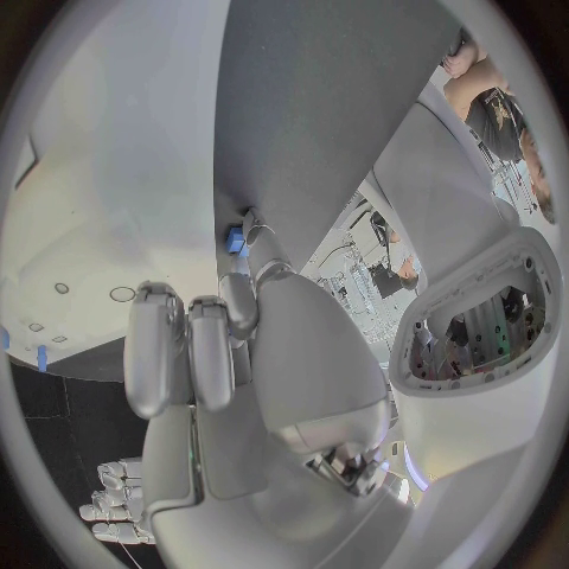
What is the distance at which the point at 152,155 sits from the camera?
45 millimetres

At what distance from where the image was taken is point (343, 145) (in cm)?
9.7

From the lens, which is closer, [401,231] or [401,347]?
[401,347]

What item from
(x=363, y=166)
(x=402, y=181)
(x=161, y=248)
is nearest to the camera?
(x=161, y=248)

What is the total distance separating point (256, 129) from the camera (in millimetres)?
65

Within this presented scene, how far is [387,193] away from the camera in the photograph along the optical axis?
0.690 feet

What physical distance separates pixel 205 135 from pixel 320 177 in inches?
3.65

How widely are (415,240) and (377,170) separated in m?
0.11

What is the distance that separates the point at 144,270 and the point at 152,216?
4.5cm

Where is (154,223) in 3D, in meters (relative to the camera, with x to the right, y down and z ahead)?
(-0.070, -0.027, 0.071)

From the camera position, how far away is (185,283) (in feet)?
0.45

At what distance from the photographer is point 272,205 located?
0.12 m

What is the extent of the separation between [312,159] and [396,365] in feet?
0.61

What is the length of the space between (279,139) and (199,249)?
0.08 m

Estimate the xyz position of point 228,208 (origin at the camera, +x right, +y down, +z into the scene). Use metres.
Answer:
(-0.034, -0.040, 0.098)

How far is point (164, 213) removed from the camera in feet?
0.23

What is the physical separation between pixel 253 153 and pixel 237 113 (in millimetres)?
23

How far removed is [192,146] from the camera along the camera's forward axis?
0.05 m

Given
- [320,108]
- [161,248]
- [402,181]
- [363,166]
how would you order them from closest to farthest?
[320,108] < [161,248] < [363,166] < [402,181]

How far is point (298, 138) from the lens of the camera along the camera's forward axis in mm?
79

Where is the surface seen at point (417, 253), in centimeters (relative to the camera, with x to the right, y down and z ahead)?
(19.8, -3.5, 17.7)

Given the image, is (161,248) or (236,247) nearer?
(161,248)

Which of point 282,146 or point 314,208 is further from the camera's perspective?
point 314,208
